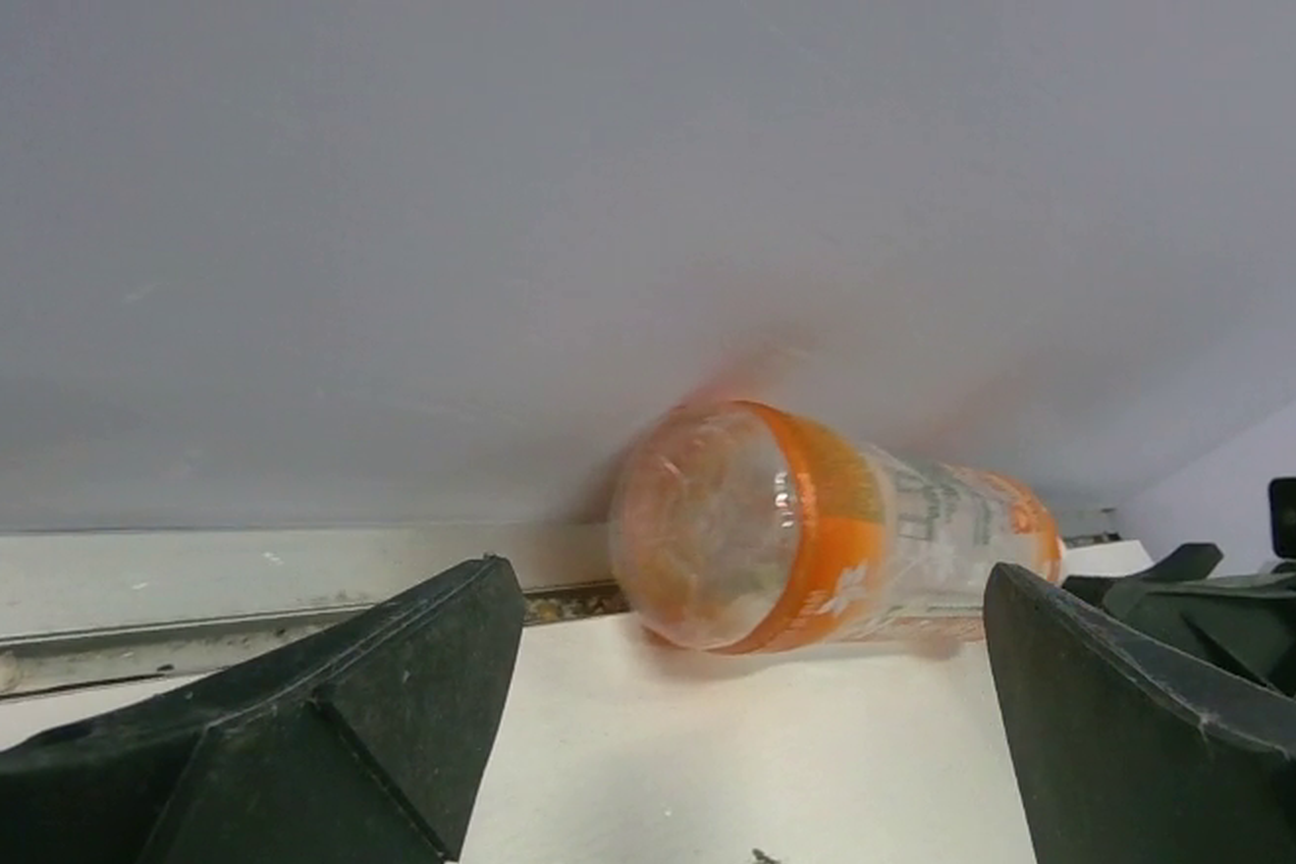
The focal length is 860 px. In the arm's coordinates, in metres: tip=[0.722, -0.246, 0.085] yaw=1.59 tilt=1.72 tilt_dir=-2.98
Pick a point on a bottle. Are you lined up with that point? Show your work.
Bottle: pixel (796, 540)
Going straight down, the gripper lands at: (525, 744)
Error right in the picture ~ 0.026 m
Error up in the picture ~ 0.040 m
Picture right, in the arm's axes = (cos(yaw), sin(yaw)) = (cos(1.59), sin(1.59)) = (-0.019, 1.000)
Picture up, in the arm's axes = (-sin(yaw), cos(yaw)) = (-1.000, -0.019)
Move = error right * picture right + error up * picture up = 0.026 * (-0.019, 1.000) + 0.040 * (-1.000, -0.019) = (-0.040, 0.025) m
New position = tip + move = (0.722, -0.246) + (-0.040, 0.025) = (0.682, -0.221) m
Distance to move = sqrt((-0.040)**2 + 0.025**2) = 0.047 m
Lined up (within 0.02 m)? 0.047 >= 0.02, so no
